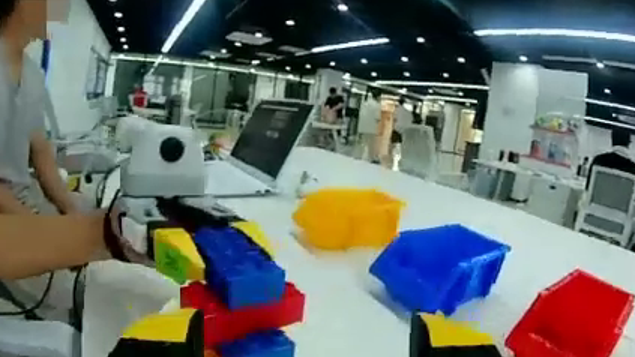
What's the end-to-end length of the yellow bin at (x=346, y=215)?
0.189 m
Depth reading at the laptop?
0.884 m
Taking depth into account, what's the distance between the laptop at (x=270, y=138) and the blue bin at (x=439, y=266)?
0.583 m
